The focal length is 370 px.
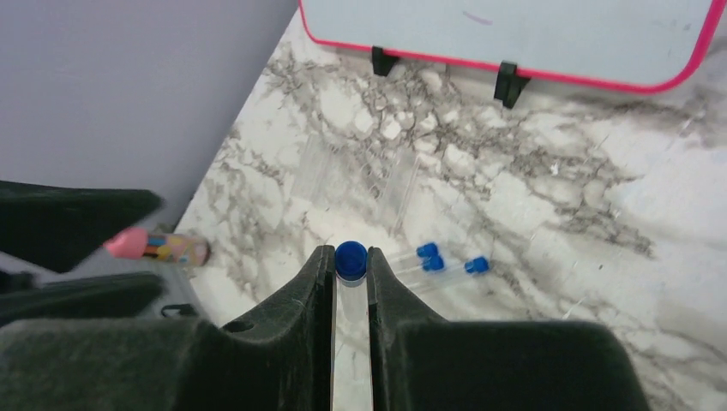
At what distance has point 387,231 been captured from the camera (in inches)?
14.91

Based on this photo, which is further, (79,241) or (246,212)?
(246,212)

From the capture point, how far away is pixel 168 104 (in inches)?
22.46

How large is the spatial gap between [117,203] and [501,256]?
272 millimetres

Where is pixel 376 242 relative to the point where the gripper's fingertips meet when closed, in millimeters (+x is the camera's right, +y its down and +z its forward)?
(17, 17, 234)

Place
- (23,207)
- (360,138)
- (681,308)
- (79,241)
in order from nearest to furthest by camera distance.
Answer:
1. (23,207)
2. (79,241)
3. (681,308)
4. (360,138)

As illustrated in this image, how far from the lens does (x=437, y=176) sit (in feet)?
1.18

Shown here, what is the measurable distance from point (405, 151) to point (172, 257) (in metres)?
0.36

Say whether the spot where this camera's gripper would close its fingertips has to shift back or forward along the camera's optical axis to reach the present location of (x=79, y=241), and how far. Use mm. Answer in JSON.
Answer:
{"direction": "forward", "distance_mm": 50}

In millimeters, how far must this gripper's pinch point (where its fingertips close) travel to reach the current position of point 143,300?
96

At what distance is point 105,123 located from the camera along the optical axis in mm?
532

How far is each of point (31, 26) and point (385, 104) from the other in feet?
1.41

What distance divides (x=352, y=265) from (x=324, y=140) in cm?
35.0

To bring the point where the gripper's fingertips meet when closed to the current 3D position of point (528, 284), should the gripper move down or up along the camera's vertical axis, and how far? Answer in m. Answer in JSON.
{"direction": "down", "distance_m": 0.042}

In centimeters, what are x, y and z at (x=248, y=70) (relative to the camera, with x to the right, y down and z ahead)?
(-19.6, -22.9, 61.8)

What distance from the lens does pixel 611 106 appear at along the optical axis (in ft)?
0.93

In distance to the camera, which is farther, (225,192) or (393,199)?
(225,192)

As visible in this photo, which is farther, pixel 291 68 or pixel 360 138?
pixel 291 68

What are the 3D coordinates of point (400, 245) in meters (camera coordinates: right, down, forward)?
(0.035, 0.037, 0.366)

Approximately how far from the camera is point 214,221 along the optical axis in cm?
57.0

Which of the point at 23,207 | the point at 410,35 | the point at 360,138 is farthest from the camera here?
the point at 360,138

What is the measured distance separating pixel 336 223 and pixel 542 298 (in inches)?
8.82

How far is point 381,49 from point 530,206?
22.2 centimetres

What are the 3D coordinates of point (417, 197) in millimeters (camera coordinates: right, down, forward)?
(51, -10, 367)

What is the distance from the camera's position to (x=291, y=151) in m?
0.50

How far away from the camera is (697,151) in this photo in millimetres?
247

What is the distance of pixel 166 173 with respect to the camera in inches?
24.46
